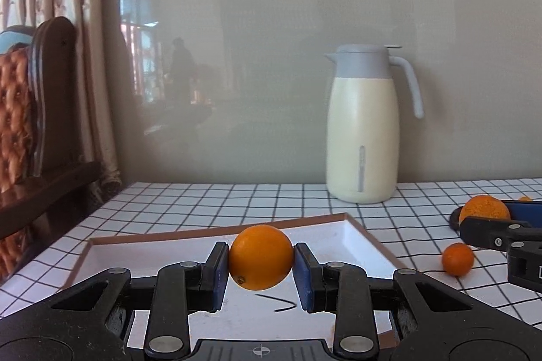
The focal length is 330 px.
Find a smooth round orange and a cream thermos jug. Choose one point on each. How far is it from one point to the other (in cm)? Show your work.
Smooth round orange: at (260, 255), depth ≈ 13.6 cm
Cream thermos jug: at (362, 116), depth ≈ 50.5 cm
Offset in the image plane ≈ 20.6 cm
Depth offset = 50.5 - 13.6 = 36.9 cm
Distance = √(offset in the image plane² + depth offset²) = √(20.6² + 36.9²) = 42.3 cm
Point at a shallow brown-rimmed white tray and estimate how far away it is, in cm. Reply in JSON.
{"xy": [270, 314], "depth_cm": 29.7}
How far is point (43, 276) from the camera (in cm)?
34.3
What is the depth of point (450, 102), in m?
0.60
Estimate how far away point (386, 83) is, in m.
0.50
